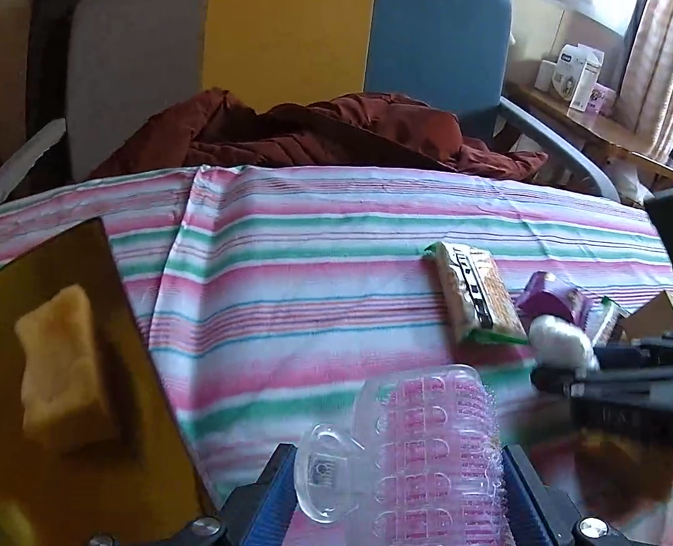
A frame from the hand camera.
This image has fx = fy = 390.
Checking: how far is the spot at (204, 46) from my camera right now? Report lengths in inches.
28.9 inches
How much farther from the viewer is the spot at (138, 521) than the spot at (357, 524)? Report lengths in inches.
1.8 inches
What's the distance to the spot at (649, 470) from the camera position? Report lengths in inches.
5.6 inches
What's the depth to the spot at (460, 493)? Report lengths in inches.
3.4 inches
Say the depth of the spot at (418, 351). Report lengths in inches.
9.3 inches
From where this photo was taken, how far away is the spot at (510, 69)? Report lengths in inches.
44.4 inches
